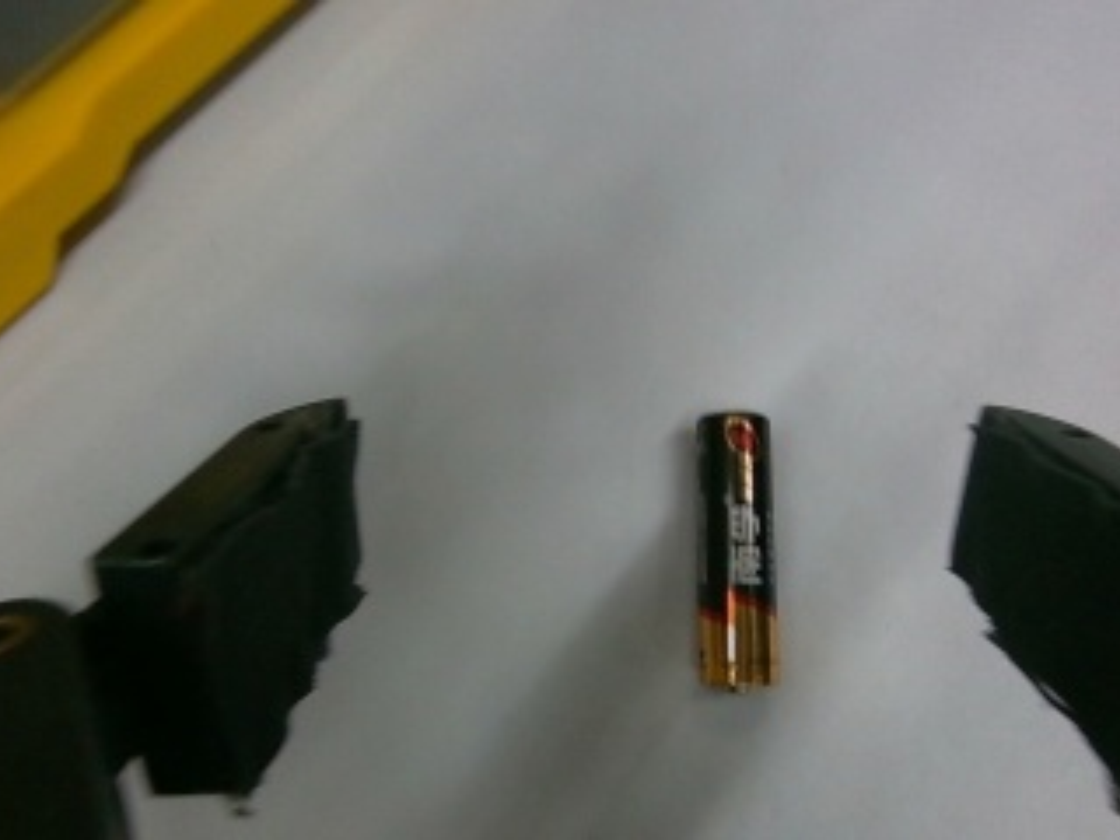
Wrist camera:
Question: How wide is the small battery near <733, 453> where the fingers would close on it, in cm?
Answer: 1.2cm

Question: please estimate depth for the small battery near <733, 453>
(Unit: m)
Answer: 0.138m

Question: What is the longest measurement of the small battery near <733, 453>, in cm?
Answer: 4.8cm

